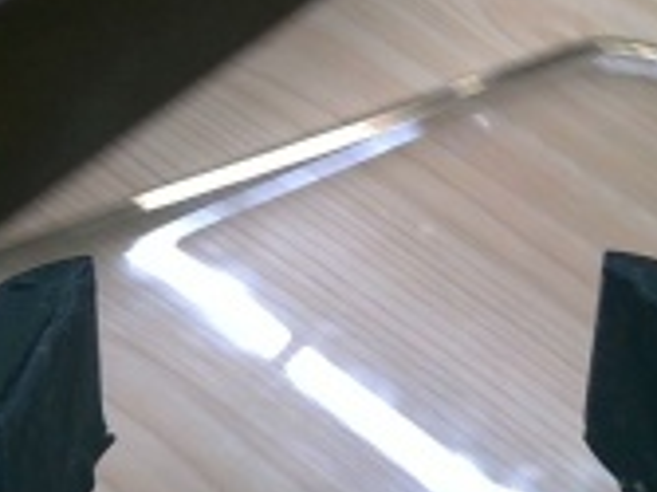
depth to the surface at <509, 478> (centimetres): 18.2
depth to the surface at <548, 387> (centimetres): 19.5
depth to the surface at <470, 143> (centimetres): 23.2
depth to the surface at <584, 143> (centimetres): 23.9
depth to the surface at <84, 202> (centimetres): 20.2
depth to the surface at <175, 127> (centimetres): 22.0
